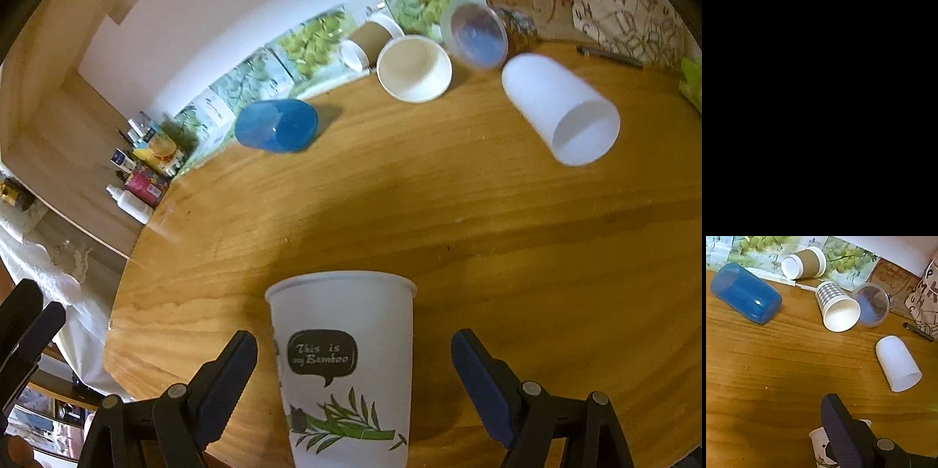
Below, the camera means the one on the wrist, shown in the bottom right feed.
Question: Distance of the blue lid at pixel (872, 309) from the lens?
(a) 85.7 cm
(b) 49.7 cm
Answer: (b) 49.7 cm

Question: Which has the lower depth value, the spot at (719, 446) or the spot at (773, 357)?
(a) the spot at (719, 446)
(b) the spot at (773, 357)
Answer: (a) the spot at (719, 446)

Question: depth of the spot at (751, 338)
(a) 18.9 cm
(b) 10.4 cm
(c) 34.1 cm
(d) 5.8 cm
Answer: (c) 34.1 cm

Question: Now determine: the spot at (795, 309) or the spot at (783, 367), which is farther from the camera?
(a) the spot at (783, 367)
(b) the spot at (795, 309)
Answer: (b) the spot at (795, 309)

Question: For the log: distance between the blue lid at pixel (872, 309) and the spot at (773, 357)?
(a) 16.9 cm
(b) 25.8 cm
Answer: (b) 25.8 cm

